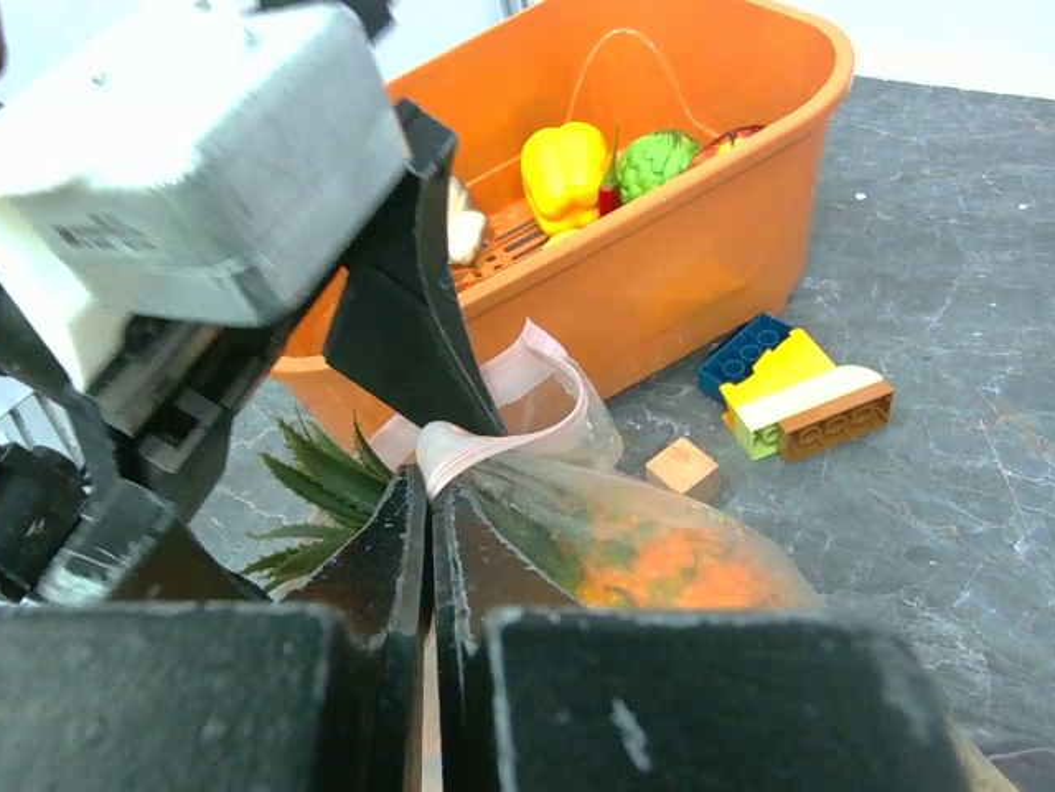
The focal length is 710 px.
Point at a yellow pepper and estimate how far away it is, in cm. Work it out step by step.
Pixel: (566, 157)
Edges: (525, 188), (607, 167)
Size in the image = √((607 − 525)² + (188 − 167)²) = 85 px
Physical size ≈ 6.3 cm
Depth = focal length × physical size / size in the image = 710 × 6.3 / 85 = 52.6 cm
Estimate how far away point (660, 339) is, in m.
0.44
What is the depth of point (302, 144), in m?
0.09
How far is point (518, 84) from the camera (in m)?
0.57
